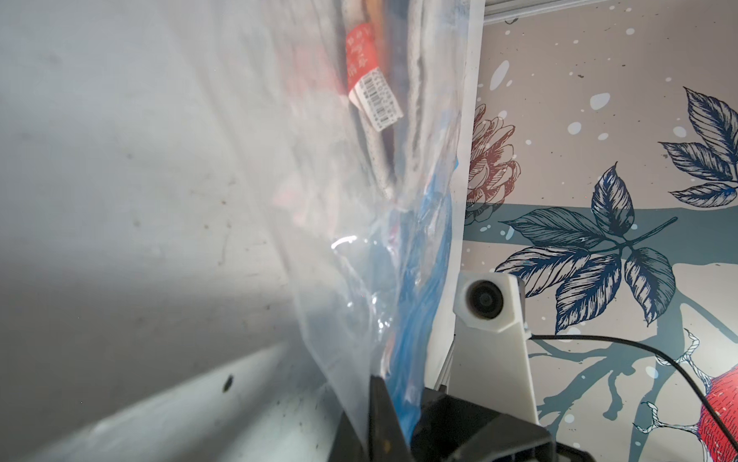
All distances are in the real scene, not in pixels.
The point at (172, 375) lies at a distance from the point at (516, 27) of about 83.8 centimetres.
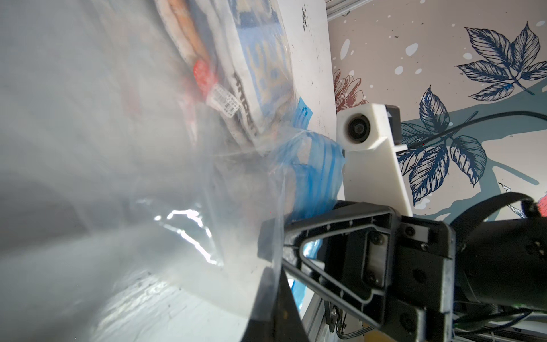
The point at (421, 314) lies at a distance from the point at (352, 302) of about 3.5 centimetres.
